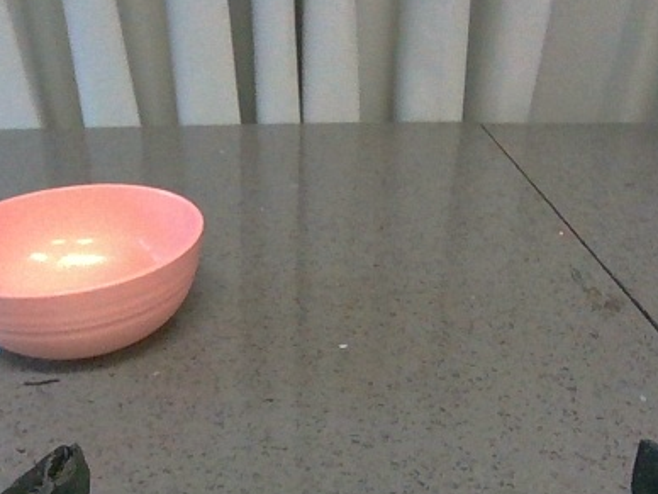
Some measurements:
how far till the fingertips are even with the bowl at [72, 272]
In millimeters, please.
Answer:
282 millimeters
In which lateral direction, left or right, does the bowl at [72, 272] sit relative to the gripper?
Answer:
left
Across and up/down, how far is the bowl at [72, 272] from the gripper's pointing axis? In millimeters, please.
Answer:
left: 136 millimeters, down: 114 millimeters
